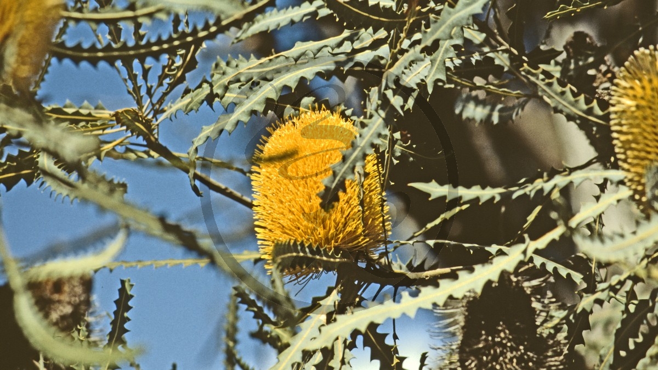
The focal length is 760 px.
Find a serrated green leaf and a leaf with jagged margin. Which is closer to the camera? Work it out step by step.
Serrated green leaf: at (515, 190), depth ≈ 45.2 cm
Leaf with jagged margin: at (457, 284), depth ≈ 40.4 cm
Compare the depths: 40.4 < 45.2
Closer to the camera: leaf with jagged margin
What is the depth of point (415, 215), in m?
0.556
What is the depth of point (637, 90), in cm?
42.7
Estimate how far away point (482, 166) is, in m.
0.580
